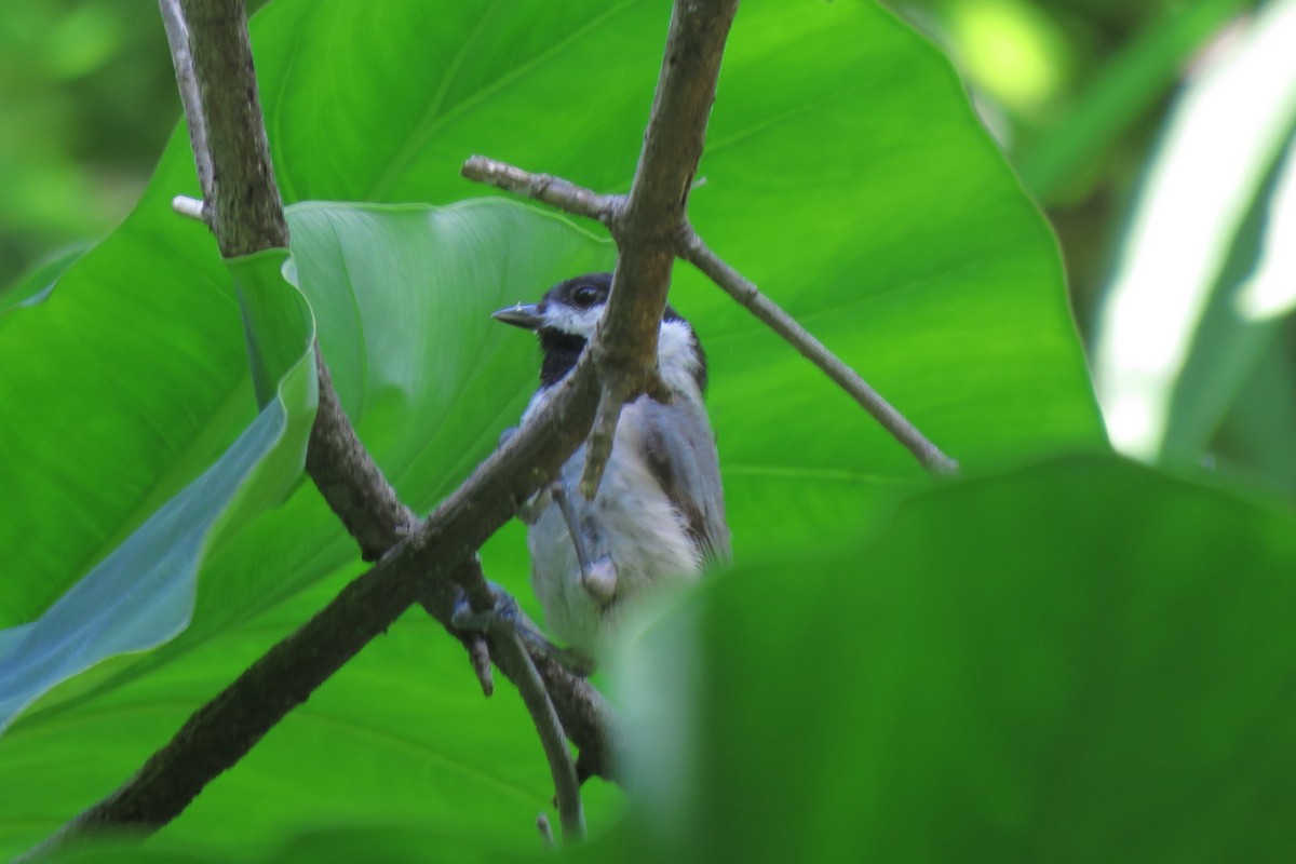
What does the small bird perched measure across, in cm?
3.6 centimeters.
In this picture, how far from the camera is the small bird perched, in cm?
44.8 centimeters.
